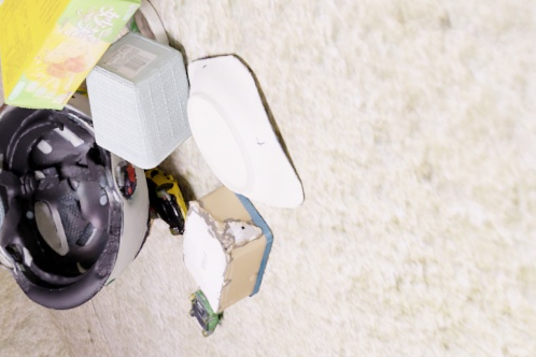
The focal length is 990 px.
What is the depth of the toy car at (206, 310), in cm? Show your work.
Edges: (191, 293), (219, 324)
True span: about 5.6 cm
Span in pixels = sqrt((219 - 191)^2 + (324 - 293)^2) = 42 px
Depth = focal length * true span / span in pixels = 990 * 5.6 / 42 = 132.0 cm
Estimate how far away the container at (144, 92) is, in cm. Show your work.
Edges: (138, 33), (138, 167)
True span: about 14.5 cm
Span in pixels = 167 - 33 = 134 px
Depth = focal length * true span / span in pixels = 990 * 14.5 / 134 = 107.1 cm
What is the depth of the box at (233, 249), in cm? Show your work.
Edges: (198, 199), (253, 294)
True span: about 12.4 cm
Span in pixels = sqrt((253 - 198)^2 + (294 - 199)^2) = 110 px
Depth = focal length * true span / span in pixels = 990 * 12.4 / 110 = 111.6 cm
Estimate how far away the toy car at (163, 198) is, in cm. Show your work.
Edges: (161, 169), (173, 234)
True span: about 8.5 cm
Span in pixels = sqrt((173 - 161)^2 + (234 - 169)^2) = 66 px
Depth = focal length * true span / span in pixels = 990 * 8.5 / 66 = 127.5 cm
